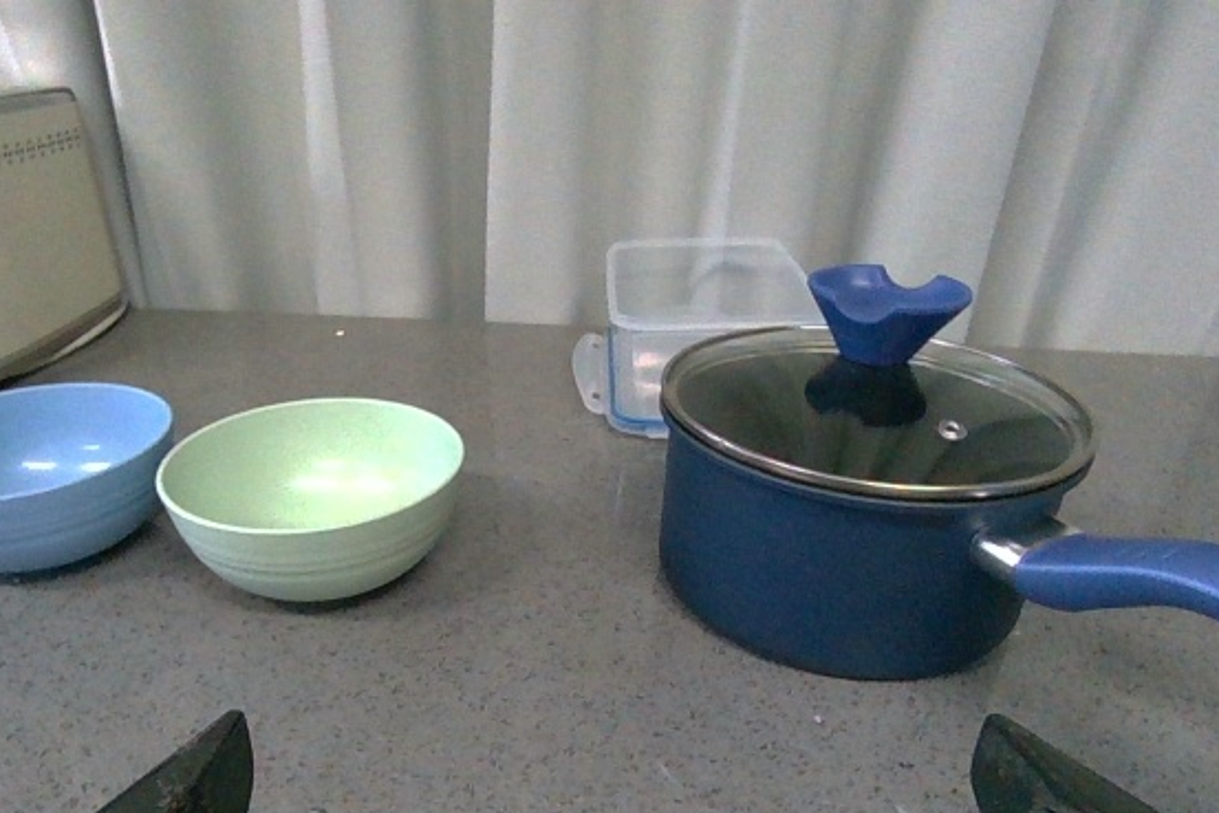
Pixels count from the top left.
[request] Which image half, left or right, should the arm drop a lid in so it is on the other side from the pot handle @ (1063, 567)?
[reply] left
[request] Would rotating the camera to the right push the pot handle further from the centre of view?
[reply] no
